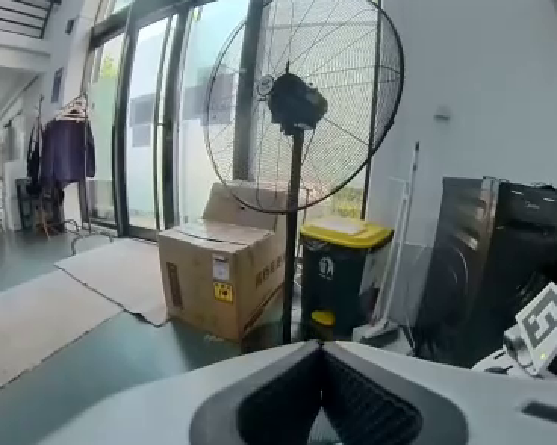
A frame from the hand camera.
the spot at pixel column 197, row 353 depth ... 94.4 centimetres
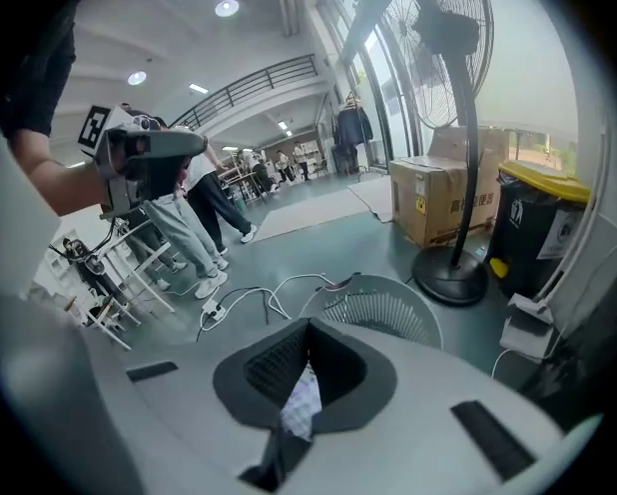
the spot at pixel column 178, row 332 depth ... 78.8 centimetres
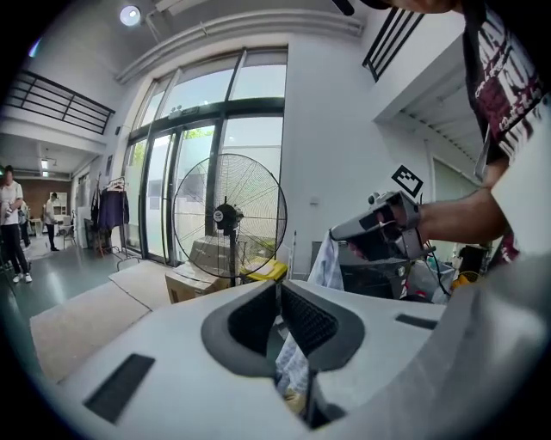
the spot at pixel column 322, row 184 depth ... 132.7 centimetres
